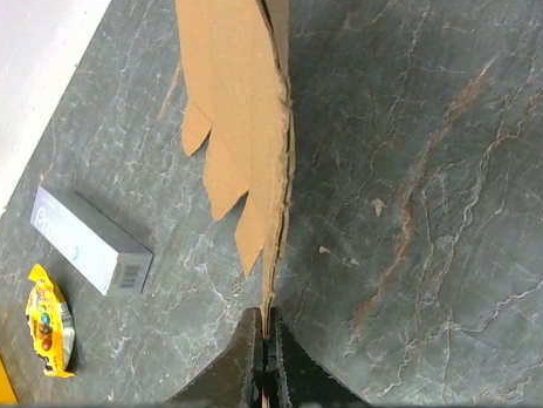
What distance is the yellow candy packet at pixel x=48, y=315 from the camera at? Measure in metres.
That's 0.50 m.
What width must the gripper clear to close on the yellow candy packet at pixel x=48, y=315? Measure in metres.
Looks like 0.05 m.
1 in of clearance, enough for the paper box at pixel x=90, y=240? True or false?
false
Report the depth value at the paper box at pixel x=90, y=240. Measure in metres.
That's 0.42 m.
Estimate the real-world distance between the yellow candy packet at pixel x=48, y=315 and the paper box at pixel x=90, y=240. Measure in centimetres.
Around 14 cm.
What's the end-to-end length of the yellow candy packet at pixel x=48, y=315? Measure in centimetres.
Somewhere around 13 cm.
